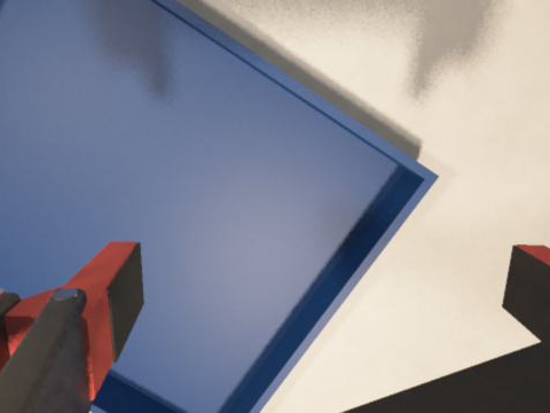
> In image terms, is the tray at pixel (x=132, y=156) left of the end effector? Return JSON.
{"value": true}
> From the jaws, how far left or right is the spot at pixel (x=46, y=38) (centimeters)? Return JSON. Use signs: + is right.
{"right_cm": -13.0}
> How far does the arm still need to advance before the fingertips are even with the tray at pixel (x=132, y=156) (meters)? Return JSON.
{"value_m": 0.127}
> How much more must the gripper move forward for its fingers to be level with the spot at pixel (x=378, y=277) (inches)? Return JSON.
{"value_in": 4.9}
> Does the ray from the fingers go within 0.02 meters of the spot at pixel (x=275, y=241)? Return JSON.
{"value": false}
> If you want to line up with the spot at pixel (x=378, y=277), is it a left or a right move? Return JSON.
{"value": "right"}
